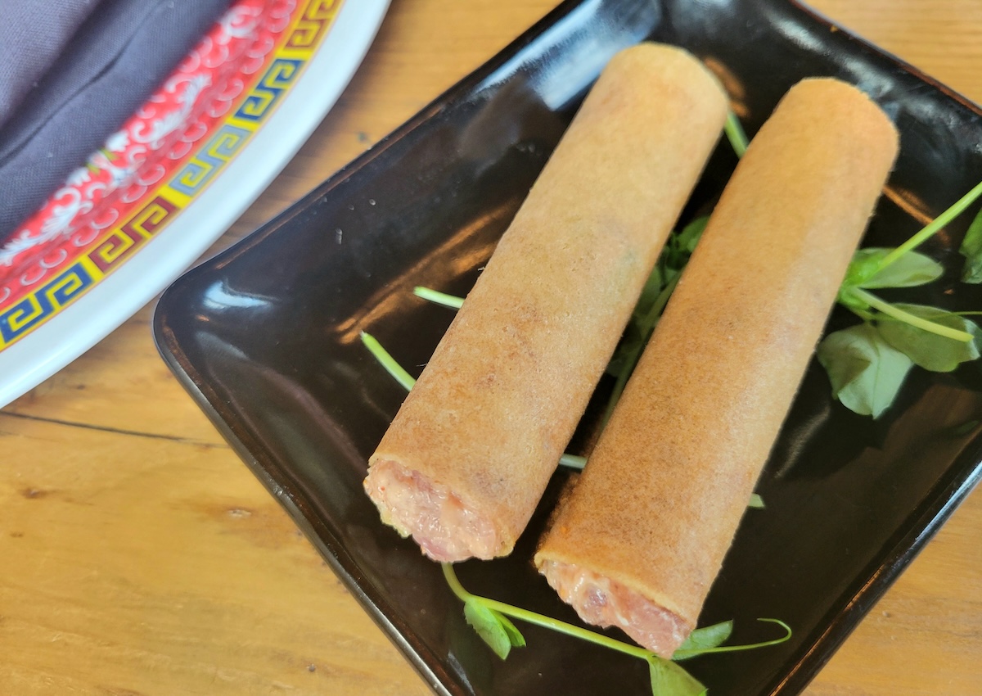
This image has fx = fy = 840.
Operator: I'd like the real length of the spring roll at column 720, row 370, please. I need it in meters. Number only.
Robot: 0.106
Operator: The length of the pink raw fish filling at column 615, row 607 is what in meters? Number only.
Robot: 0.026
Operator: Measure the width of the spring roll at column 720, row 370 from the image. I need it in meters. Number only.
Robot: 0.027
